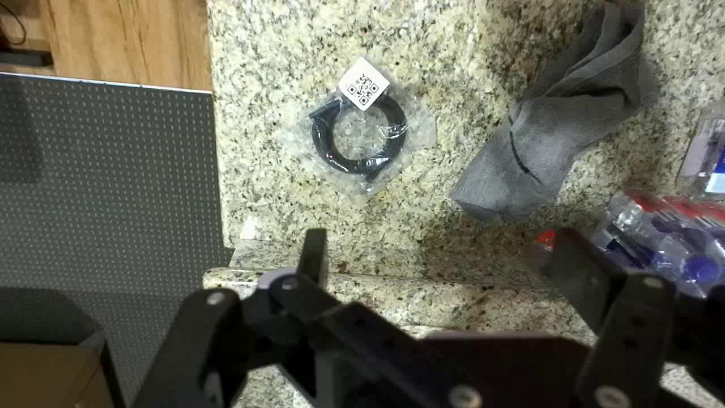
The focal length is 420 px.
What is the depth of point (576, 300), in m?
0.14
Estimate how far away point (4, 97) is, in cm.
139.6
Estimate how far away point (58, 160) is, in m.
1.51
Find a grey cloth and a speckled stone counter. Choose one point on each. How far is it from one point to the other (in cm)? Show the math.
Grey cloth: at (544, 136), depth ≈ 53.3 cm
Speckled stone counter: at (267, 50), depth ≈ 54.2 cm
Difference in the image plane ≈ 37.5 cm
Depth difference = 54.2 - 53.3 = 0.9 cm
Total distance = √(difference in the image plane² + depth difference²) = √(37.5² + 0.9²) = 37.5 cm
